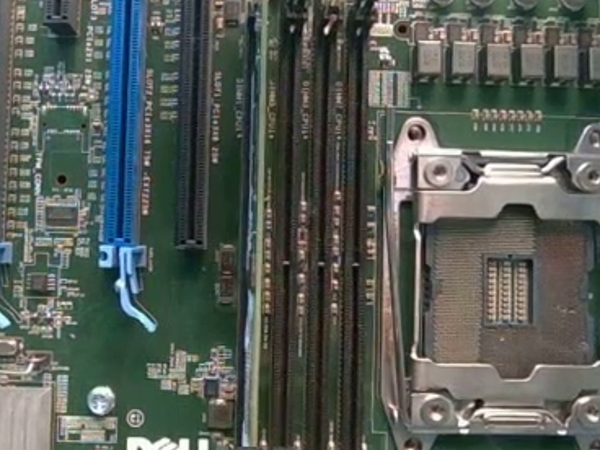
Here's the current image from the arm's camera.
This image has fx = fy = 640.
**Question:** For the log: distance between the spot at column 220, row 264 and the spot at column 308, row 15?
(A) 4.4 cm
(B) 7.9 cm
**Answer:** (B) 7.9 cm

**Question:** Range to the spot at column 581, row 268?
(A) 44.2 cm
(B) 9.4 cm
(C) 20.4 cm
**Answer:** (C) 20.4 cm

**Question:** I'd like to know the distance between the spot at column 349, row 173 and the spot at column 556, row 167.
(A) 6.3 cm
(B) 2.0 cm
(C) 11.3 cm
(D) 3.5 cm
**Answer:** (A) 6.3 cm

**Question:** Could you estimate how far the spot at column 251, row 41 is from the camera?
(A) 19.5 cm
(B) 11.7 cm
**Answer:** (A) 19.5 cm

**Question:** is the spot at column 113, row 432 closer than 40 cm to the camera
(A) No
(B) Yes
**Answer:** (B) Yes

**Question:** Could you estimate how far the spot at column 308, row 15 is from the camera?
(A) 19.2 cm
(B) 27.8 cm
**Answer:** (A) 19.2 cm

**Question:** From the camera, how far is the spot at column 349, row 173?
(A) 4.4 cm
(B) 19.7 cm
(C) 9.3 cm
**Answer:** (B) 19.7 cm

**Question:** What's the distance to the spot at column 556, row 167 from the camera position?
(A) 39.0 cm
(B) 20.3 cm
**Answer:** (B) 20.3 cm

